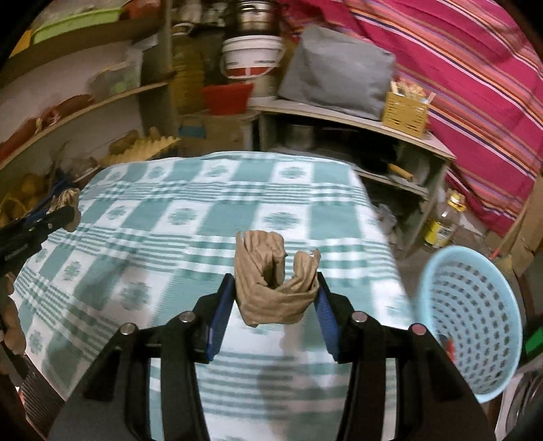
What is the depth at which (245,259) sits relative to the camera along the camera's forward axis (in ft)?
0.362

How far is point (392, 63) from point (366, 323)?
83.6 centimetres

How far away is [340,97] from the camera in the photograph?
0.661 metres

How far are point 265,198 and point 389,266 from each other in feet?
0.740

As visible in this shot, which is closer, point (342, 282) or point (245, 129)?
point (342, 282)

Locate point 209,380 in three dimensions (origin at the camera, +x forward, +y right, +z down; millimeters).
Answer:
(143, -57, 142)

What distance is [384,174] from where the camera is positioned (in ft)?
2.345

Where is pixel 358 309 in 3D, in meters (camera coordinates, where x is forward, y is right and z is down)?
(0.198, 0.093, 0.094)

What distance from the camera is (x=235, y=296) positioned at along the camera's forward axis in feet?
0.348

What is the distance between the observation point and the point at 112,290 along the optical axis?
0.672 feet

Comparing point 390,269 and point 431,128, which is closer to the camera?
point 390,269

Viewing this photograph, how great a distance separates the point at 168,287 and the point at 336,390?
0.213 meters

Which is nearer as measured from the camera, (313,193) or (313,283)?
(313,283)

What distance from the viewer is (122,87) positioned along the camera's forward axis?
49.4 cm

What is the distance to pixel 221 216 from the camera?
32.0 centimetres

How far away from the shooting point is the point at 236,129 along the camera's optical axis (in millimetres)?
678

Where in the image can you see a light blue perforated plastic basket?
(475, 322)

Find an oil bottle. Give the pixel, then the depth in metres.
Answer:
[445,221], 0.784 metres

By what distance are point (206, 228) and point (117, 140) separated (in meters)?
0.778
